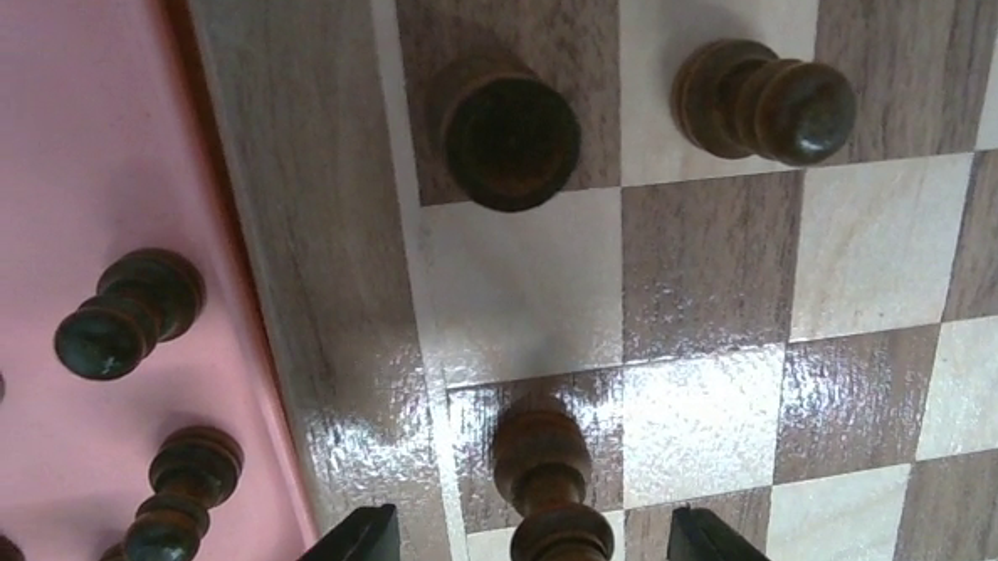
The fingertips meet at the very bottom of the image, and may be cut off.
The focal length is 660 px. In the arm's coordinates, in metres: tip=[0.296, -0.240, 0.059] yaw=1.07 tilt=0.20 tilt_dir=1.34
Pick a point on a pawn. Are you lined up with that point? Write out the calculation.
Pawn: at (745, 101)
Spot straight below the gripper: (536, 547)
Error right in the picture: about 0.025 m
Error up in the picture: about 0.060 m
Picture right, in the arm's axes = (cos(yaw), sin(yaw)) = (cos(1.07), sin(1.07)) = (0.480, 0.877)
Picture up, in the arm's axes = (-sin(yaw), cos(yaw)) = (-0.877, 0.480)
Move = error right * picture right + error up * picture up = 0.025 * (0.480, 0.877) + 0.060 * (-0.877, 0.480) = (-0.041, 0.051) m
New position = tip + move = (0.296, -0.240) + (-0.041, 0.051) = (0.255, -0.189) m
Distance to move = sqrt((-0.041)^2 + 0.051^2) = 0.065 m
Lined up (within 0.02 m)? 0.065 >= 0.02, so no
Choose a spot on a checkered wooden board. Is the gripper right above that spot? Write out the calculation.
Checkered wooden board: at (819, 353)
Spot straight below the gripper: (536, 547)
Error right in the picture: about 0.055 m
Error up in the picture: about 0.016 m
Picture right, in the arm's axes = (cos(yaw), sin(yaw)) = (cos(1.07), sin(1.07)) = (0.480, 0.877)
Picture up, in the arm's axes = (-sin(yaw), cos(yaw)) = (-0.877, 0.480)
Move = error right * picture right + error up * picture up = 0.055 * (0.480, 0.877) + 0.016 * (-0.877, 0.480) = (0.012, 0.056) m
New position = tip + move = (0.296, -0.240) + (0.012, 0.056) = (0.308, -0.184) m
Distance to move = sqrt(0.012^2 + 0.056^2) = 0.057 m
Lined up (within 0.02 m)? 0.057 >= 0.02, so no
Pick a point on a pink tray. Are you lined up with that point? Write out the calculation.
Pink tray: at (103, 168)
Spot straight below the gripper: (536, 547)
Error right in the picture: about -0.064 m
Error up in the picture: about 0.050 m
Picture right, in the arm's axes = (cos(yaw), sin(yaw)) = (cos(1.07), sin(1.07)) = (0.480, 0.877)
Picture up, in the arm's axes = (-sin(yaw), cos(yaw)) = (-0.877, 0.480)
Move = error right * picture right + error up * picture up = -0.064 * (0.480, 0.877) + 0.050 * (-0.877, 0.480) = (-0.075, -0.032) m
New position = tip + move = (0.296, -0.240) + (-0.075, -0.032) = (0.221, -0.272) m
Distance to move = sqrt((-0.075)^2 + (-0.032)^2) = 0.082 m
Lined up (within 0.02 m)? 0.082 >= 0.02, so no
